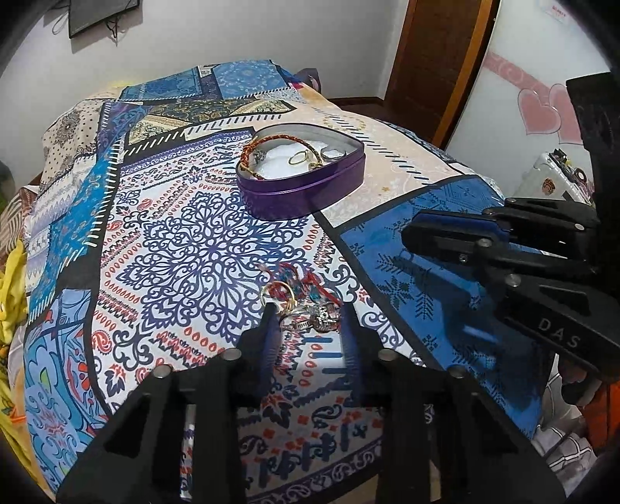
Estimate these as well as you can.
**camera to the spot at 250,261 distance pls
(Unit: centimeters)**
~14.8 cm

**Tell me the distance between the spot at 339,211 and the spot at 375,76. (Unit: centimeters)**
~218.8 cm

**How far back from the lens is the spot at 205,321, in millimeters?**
~116 mm

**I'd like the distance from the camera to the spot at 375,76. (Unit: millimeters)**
~1648 mm

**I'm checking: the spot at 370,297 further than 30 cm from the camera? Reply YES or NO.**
NO

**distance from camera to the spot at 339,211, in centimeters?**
~17.2 cm

